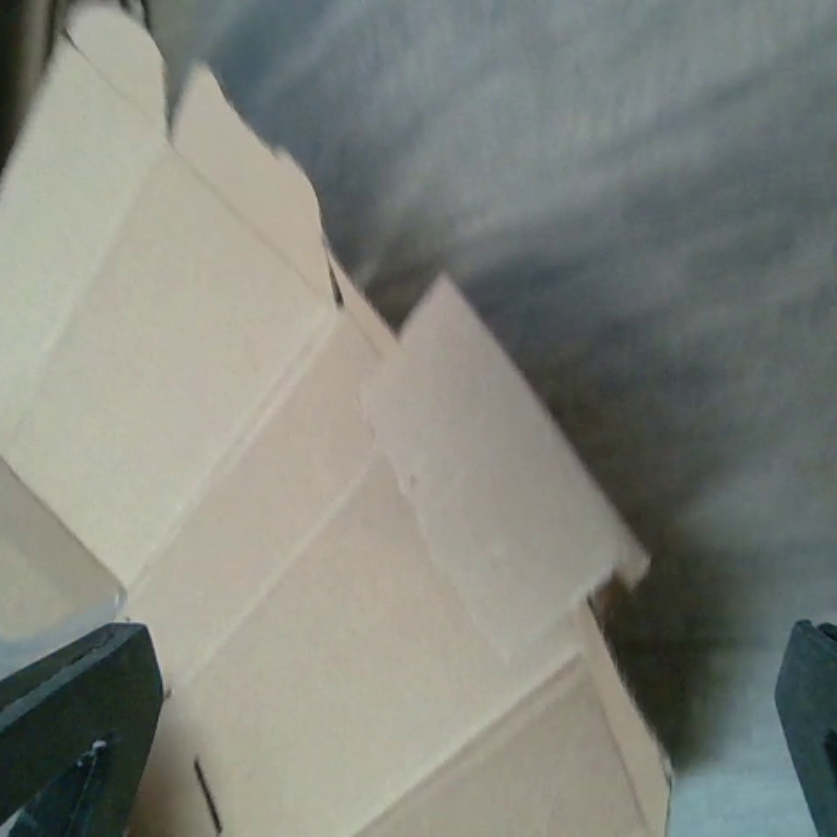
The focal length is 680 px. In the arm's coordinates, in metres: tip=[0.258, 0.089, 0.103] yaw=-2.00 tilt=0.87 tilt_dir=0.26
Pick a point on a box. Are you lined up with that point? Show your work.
Box: at (360, 541)
Spot straight below the gripper: (689, 616)
Error right in the image ≈ -0.112 m
Error up in the image ≈ 0.018 m
Image right, in the arm's axes = (cos(yaw), sin(yaw)) = (cos(-2.00), sin(-2.00)) = (-0.416, -0.909)
Image up, in the arm's axes = (-sin(yaw), cos(yaw)) = (0.909, -0.416)
Move = error right × image right + error up × image up = -0.112 × (-0.416, -0.909) + 0.018 × (0.909, -0.416) = (0.063, 0.094) m
New position = tip + move = (0.258, 0.089) + (0.063, 0.094) = (0.321, 0.183) m
Length of the move = √(0.063² + 0.094²) = 0.113 m
Lined up (within 0.02 m)? 0.113 ≥ 0.02, so no
